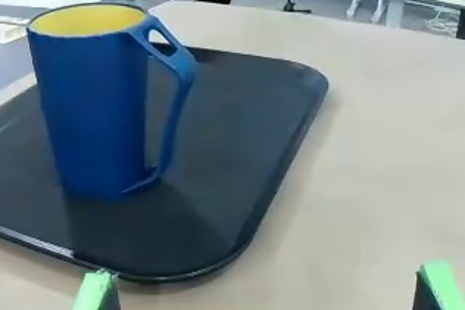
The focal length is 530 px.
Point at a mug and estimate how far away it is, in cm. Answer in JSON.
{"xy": [100, 97], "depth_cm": 31.3}
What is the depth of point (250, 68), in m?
0.567
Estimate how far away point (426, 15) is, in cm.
325.7
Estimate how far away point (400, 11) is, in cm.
157.7
